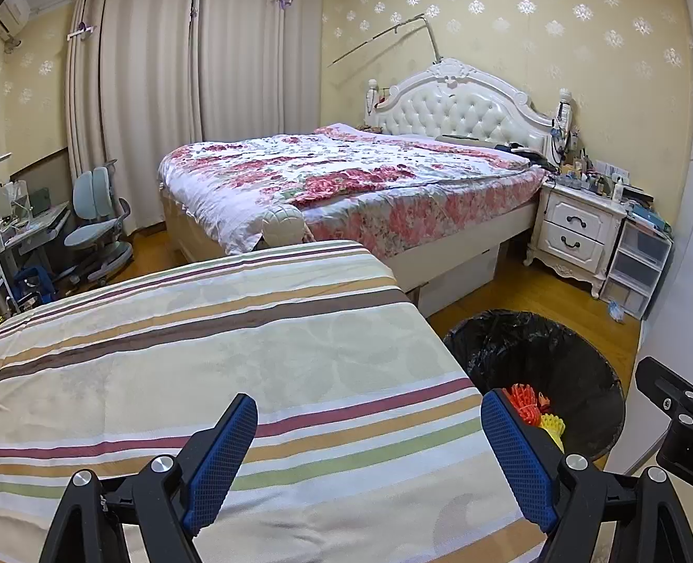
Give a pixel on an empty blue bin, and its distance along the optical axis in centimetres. I don't see the empty blue bin anywhere in the frame.
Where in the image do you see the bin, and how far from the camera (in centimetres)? (562, 359), 38.5cm
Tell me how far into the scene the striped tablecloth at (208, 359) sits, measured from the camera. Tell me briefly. Relative to the camera, the striped tablecloth at (208, 359) sits at a depth of 26.9cm.
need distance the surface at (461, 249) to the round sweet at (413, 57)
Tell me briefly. This photo doesn't show any round sweet.
